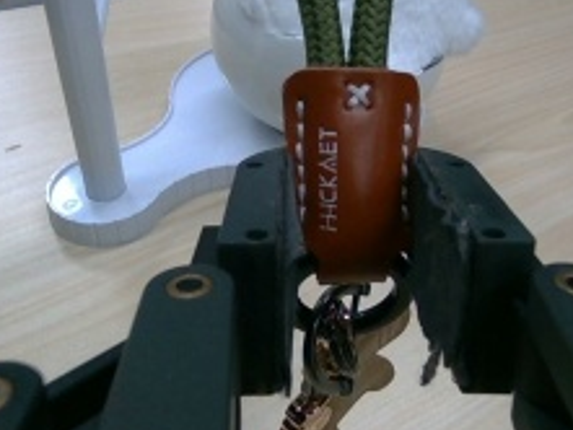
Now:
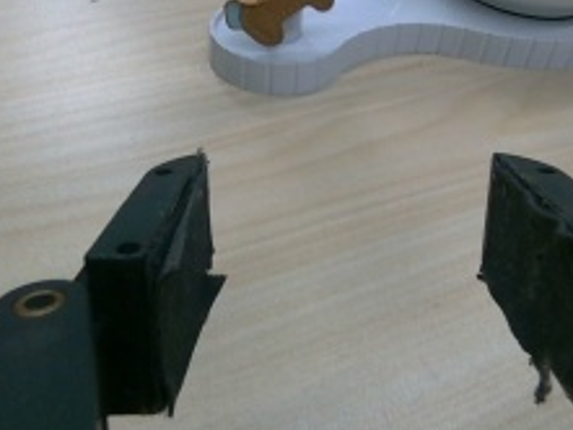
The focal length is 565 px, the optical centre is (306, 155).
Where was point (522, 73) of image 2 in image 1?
hidden
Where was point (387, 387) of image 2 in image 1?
out of view
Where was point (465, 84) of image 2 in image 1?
hidden
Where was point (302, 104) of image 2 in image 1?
[124, 253]
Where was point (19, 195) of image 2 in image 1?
out of view
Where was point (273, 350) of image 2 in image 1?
out of view
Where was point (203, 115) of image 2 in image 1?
[39, 274]
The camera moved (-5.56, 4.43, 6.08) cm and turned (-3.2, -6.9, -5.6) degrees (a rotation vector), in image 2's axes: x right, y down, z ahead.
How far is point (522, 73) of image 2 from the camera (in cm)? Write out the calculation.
Match in image 1: hidden, so can't triangulate
Estimated depth ≈ 25.2 cm
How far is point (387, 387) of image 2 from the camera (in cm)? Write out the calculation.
Match in image 1: out of view, so can't triangulate
Estimated depth ≈ 13.6 cm
